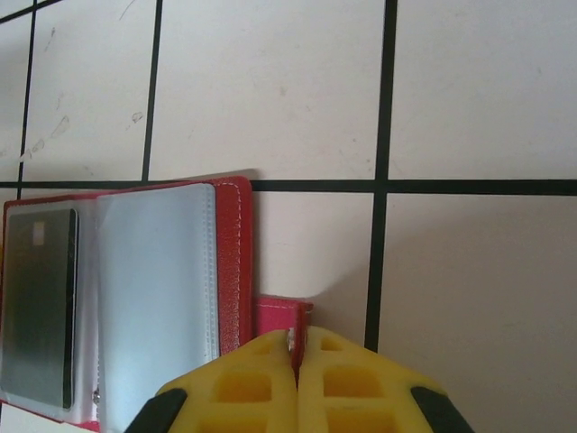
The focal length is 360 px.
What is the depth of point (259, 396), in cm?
7.3
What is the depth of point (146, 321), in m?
0.14
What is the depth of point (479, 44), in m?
0.10
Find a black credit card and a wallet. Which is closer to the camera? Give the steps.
Black credit card: pixel (41, 253), depth ≈ 16.5 cm
Wallet: pixel (127, 283), depth ≈ 14.0 cm
Comparison: 14.0 < 16.5
Closer to the camera: wallet
